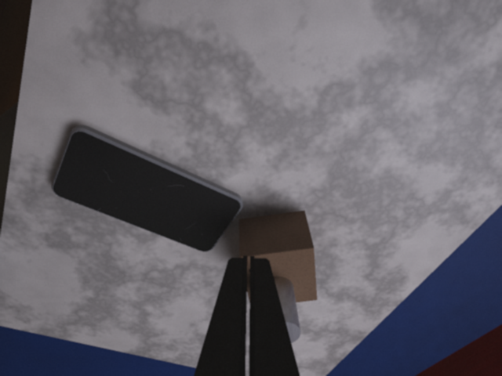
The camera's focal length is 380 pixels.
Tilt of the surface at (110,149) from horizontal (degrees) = 1
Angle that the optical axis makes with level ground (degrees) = 55
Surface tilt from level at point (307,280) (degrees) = 0
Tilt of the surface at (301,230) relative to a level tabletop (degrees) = 90
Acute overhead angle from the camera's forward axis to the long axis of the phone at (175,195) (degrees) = 56
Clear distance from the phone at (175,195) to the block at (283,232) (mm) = 6
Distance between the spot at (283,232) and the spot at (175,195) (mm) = 95
